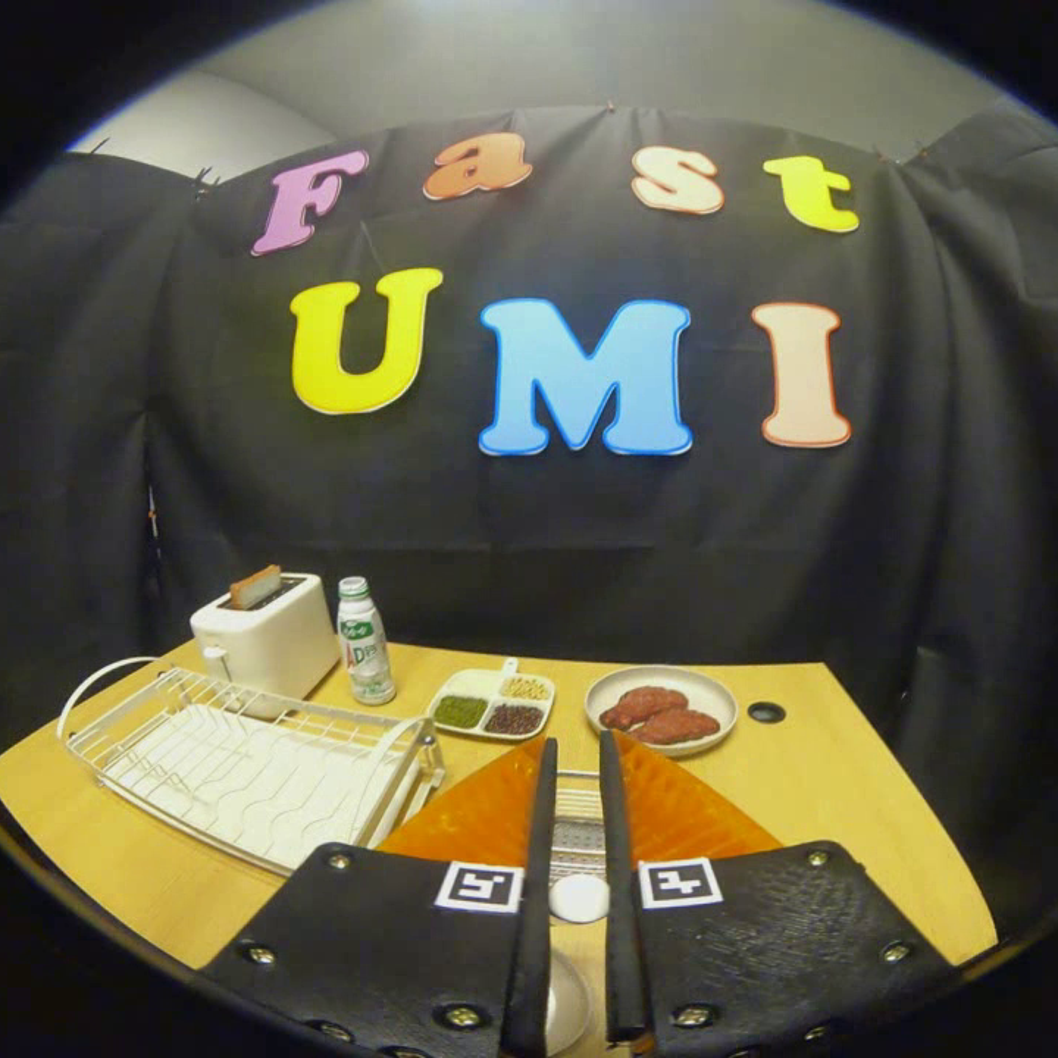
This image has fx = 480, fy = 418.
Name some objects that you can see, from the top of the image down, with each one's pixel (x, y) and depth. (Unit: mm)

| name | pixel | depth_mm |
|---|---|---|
| blue letter M | [634, 360] | 764 |
| yellow letter U | [319, 379] | 744 |
| pink letter I | [805, 415] | 777 |
| white bottle | [362, 635] | 571 |
| white toaster | [285, 642] | 542 |
| white divided dish | [494, 686] | 672 |
| white plate | [706, 695] | 653 |
| brown sausage | [637, 706] | 622 |
| brown sausage | [679, 725] | 574 |

